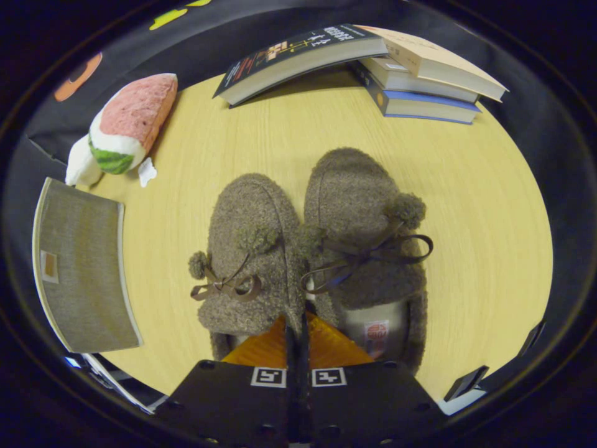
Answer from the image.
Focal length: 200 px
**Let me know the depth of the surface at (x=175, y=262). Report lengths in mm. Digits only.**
201

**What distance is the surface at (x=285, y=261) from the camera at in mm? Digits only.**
138

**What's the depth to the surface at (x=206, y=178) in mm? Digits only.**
224

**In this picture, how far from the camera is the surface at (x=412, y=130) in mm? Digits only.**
200

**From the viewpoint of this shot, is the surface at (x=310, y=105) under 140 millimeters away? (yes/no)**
no

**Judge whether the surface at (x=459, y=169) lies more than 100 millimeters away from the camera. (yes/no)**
yes

